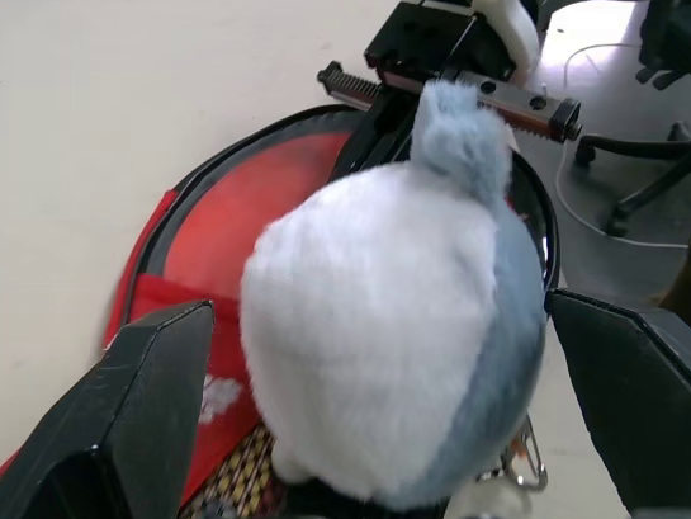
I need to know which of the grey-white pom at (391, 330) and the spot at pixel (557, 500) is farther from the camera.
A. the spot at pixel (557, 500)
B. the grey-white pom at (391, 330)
A
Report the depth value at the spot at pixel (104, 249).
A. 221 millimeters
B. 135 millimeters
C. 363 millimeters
A
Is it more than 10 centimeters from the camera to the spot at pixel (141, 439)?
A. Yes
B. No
B
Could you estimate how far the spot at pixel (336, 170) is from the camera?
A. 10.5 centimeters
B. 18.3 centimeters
B
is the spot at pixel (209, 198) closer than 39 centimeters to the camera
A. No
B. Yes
B
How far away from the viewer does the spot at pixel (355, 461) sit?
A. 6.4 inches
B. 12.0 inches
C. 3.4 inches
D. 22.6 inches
C
